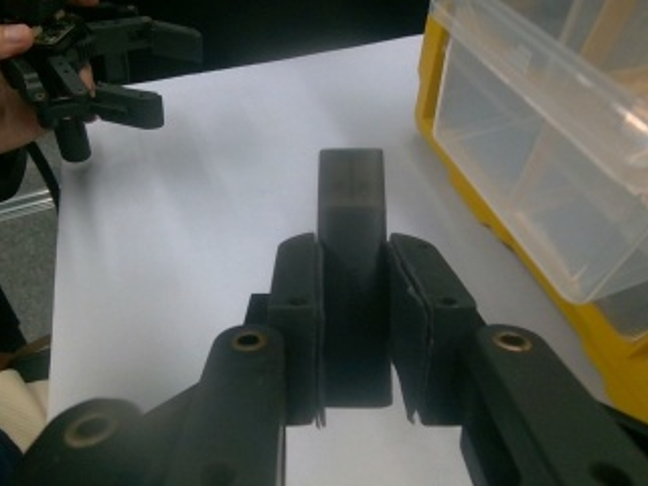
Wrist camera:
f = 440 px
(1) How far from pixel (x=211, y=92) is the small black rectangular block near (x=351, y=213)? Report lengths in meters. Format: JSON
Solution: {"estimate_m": 0.408}
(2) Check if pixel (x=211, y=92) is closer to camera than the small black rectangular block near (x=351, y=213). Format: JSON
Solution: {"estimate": false}
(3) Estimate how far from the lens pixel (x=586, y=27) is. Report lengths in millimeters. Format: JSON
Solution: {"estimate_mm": 206}
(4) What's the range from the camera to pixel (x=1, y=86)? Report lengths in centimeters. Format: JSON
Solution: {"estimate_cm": 30.7}
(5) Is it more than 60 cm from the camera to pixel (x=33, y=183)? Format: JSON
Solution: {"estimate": true}
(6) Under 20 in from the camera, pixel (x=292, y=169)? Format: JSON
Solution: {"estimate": true}
